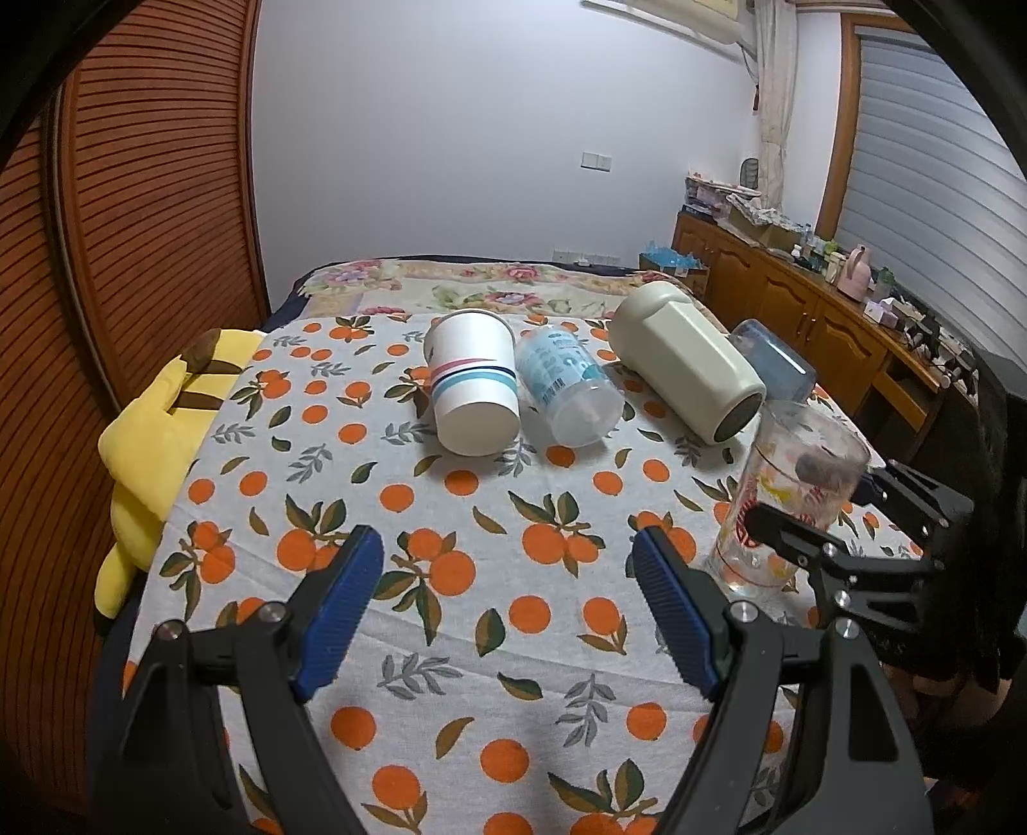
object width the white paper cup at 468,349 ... 5 cm
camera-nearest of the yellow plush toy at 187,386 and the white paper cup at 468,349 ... the white paper cup
